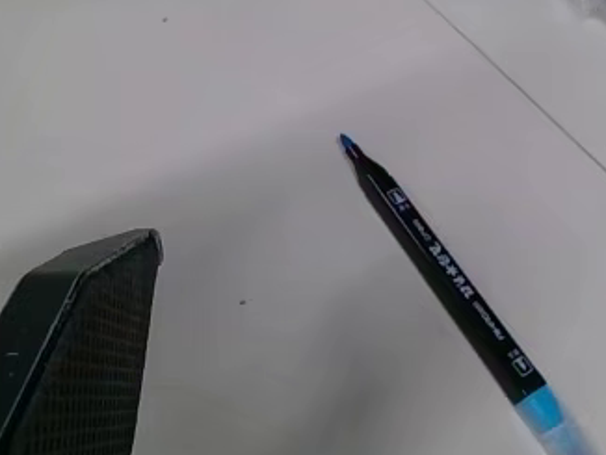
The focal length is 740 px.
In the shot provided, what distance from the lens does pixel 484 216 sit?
271mm

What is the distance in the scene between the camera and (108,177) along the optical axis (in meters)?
0.226

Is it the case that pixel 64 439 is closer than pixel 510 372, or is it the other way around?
pixel 64 439

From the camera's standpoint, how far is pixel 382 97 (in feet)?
0.959

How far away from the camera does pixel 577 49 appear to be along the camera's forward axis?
1.183ft

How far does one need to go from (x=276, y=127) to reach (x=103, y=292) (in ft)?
0.617

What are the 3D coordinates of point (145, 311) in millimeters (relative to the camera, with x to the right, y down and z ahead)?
(-21, 11, 98)

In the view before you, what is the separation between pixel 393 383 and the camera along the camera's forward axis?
0.218 metres

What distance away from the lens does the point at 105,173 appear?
0.742ft

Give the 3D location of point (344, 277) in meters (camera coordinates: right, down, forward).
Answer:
(0.013, 0.016, 0.234)

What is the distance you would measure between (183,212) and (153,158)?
0.073 feet

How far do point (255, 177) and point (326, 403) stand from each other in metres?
0.080

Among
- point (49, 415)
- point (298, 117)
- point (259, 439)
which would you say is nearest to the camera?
point (49, 415)

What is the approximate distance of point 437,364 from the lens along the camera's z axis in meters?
0.226

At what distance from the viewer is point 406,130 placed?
0.933 ft

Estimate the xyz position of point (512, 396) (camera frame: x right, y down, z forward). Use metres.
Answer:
(0.064, 0.052, 0.226)

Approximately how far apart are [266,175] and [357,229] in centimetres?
3.6

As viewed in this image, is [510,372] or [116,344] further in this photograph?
[510,372]

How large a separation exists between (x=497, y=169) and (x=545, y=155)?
30mm

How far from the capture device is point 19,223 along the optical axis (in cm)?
20.6

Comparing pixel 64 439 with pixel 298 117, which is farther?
pixel 298 117

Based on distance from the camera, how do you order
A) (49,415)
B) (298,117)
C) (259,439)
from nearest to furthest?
(49,415), (259,439), (298,117)

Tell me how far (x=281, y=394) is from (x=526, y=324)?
0.093m
